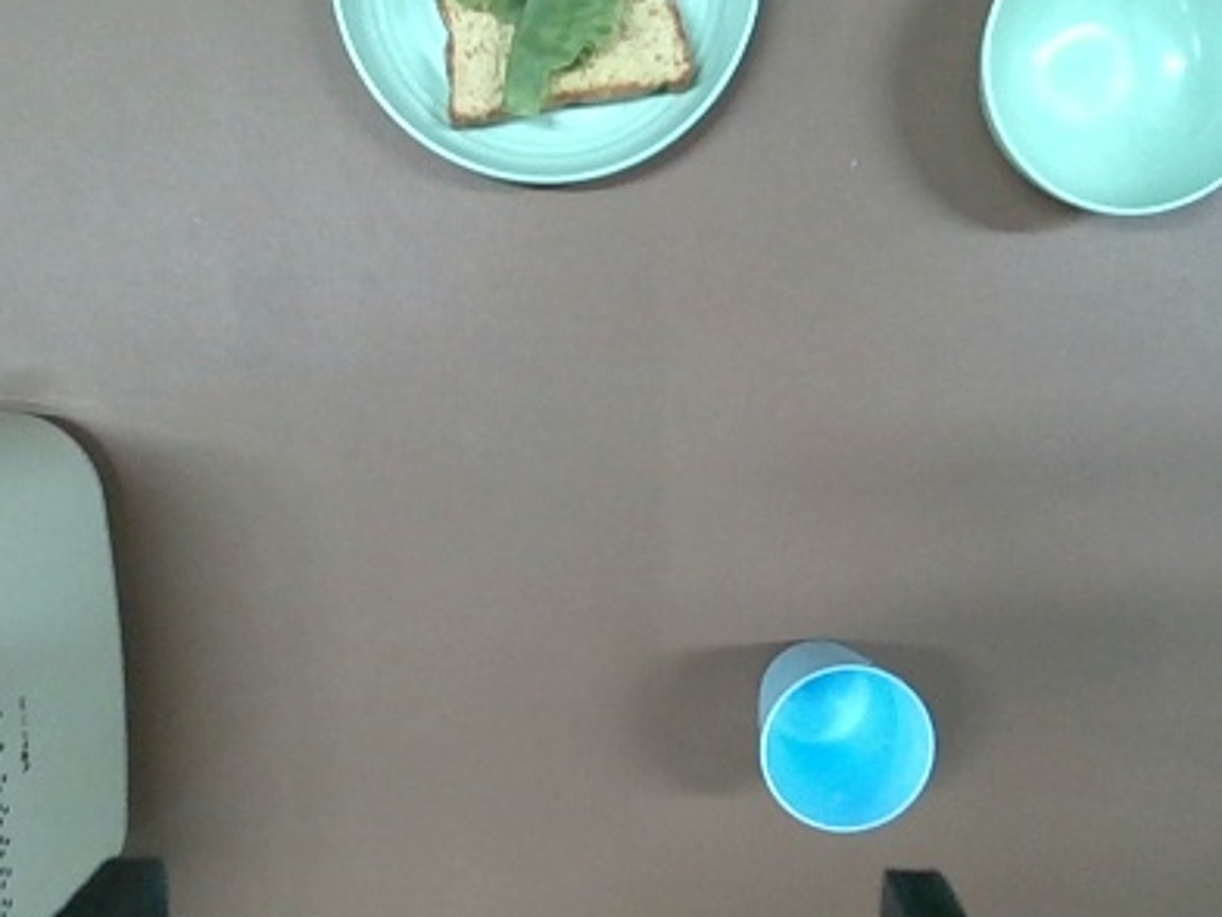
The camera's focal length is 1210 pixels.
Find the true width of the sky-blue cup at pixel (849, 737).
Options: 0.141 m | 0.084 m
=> 0.084 m
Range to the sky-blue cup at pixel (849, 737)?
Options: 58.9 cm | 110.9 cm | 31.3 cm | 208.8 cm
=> 58.9 cm
